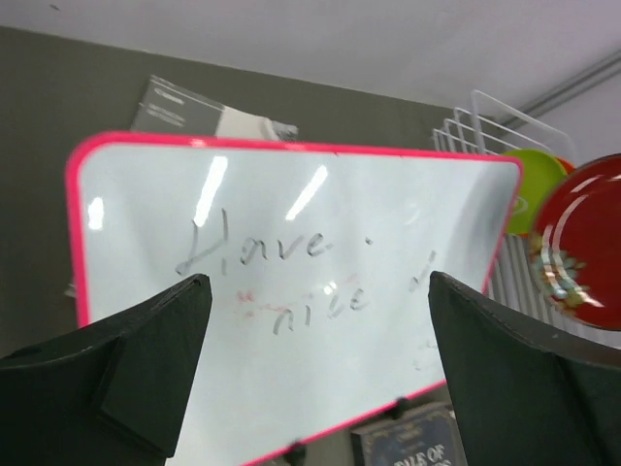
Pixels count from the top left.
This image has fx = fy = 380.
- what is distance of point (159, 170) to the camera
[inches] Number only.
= 8.4
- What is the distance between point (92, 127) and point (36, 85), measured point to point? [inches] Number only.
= 2.4
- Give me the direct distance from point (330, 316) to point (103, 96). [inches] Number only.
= 13.1
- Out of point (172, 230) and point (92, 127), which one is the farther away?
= point (92, 127)
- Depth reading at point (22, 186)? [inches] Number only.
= 13.4
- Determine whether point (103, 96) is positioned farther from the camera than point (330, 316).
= yes
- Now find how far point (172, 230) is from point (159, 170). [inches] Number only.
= 1.5
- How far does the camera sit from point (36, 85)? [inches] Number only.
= 14.6
